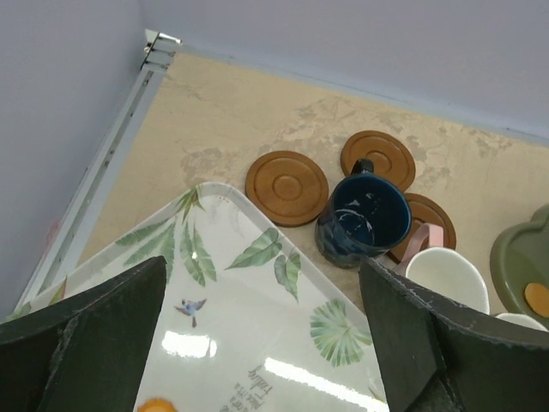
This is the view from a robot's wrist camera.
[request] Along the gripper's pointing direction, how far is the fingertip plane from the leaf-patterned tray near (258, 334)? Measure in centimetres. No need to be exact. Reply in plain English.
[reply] That'd be 6 centimeters.
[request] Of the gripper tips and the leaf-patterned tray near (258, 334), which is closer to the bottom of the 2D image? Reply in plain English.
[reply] The leaf-patterned tray near (258, 334) is closer to the bottom edge than the gripper tips.
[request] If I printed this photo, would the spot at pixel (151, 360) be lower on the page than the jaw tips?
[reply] Yes.
